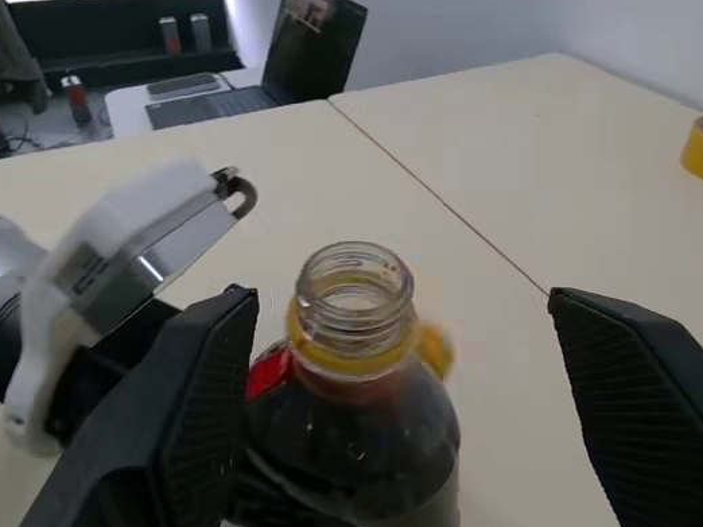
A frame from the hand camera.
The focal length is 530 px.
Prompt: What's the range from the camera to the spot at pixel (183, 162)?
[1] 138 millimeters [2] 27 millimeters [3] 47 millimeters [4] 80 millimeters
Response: 1

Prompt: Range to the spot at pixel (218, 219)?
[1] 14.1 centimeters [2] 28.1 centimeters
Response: 1

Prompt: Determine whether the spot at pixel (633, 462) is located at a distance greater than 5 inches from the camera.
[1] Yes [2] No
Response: 2

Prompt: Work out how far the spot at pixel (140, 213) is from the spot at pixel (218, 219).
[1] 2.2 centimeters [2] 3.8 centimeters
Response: 1

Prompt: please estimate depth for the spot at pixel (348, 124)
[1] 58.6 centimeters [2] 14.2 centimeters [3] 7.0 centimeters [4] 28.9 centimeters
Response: 1

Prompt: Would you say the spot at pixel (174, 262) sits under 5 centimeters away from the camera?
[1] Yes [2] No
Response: 2

